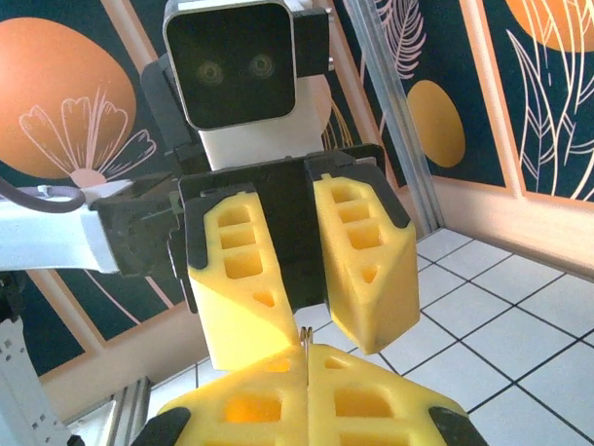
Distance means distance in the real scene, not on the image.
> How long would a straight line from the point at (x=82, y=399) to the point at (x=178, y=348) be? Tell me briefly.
21.5cm
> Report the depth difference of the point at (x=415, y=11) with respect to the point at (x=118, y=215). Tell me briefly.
About 39.9cm further away.
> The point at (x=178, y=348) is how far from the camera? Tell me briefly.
Looks like 81.2cm.
